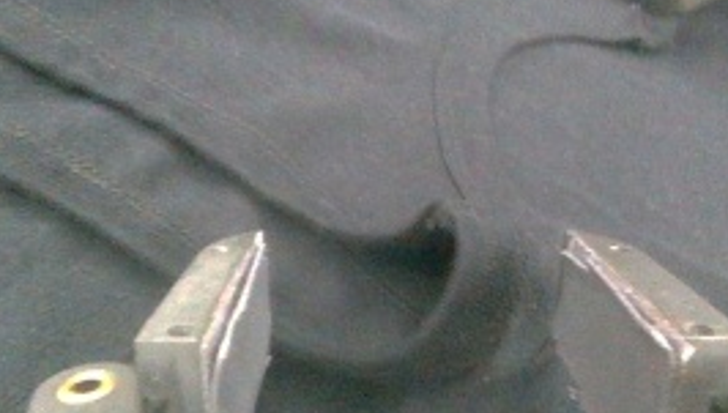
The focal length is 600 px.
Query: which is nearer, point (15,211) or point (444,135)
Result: Point (15,211).
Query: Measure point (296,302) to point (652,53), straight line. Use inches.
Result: 7.6 in.
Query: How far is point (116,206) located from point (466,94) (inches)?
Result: 4.8 in.
